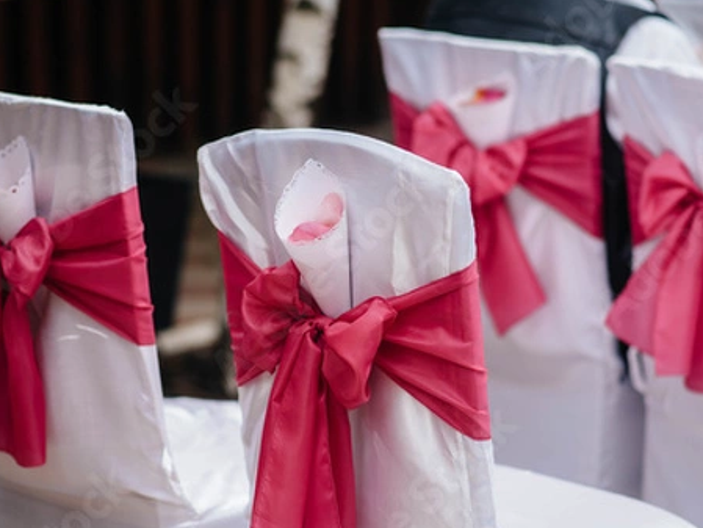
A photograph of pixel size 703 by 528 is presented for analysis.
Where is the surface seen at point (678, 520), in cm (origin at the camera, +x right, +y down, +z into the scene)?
(44, 35, 182)

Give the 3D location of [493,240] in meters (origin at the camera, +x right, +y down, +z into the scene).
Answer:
(0.26, -0.04, 2.43)

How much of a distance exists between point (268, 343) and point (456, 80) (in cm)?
104

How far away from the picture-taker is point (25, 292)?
179cm

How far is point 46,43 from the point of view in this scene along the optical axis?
6.03m

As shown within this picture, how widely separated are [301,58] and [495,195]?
54.4 inches

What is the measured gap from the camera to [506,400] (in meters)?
2.57

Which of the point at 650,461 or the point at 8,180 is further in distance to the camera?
the point at 650,461

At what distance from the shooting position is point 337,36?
275 inches

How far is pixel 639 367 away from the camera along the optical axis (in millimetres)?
2325

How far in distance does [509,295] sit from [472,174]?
0.23 metres

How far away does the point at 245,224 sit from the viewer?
161 cm

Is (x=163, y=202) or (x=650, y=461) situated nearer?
(x=650, y=461)

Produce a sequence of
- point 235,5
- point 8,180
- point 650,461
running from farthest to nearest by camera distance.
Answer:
point 235,5
point 650,461
point 8,180

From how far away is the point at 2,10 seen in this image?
5.89 meters

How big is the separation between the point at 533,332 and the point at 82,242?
975 millimetres

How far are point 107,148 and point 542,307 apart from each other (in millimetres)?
992

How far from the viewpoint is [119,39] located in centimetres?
625

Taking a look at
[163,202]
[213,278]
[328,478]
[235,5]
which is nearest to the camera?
[328,478]

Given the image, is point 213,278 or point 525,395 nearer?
point 525,395

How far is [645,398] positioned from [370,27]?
492 centimetres

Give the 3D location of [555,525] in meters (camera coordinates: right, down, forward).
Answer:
(0.27, 0.35, 1.78)

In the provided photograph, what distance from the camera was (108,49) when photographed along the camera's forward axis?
6246mm
